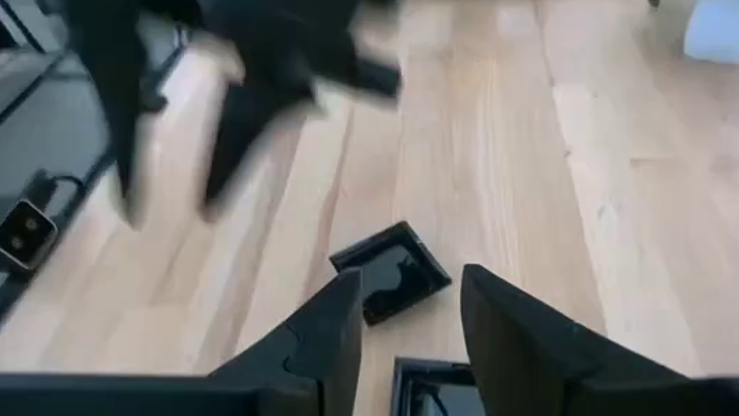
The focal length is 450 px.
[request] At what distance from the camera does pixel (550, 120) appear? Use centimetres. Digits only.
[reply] 40.4
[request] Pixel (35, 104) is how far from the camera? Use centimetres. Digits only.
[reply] 210.6
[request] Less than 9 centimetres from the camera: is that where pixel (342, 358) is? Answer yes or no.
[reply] yes
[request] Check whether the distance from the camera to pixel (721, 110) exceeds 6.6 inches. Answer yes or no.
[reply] yes
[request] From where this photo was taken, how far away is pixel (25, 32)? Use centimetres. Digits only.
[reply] 239.7
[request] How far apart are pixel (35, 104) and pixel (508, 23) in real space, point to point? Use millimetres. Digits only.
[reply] 2377
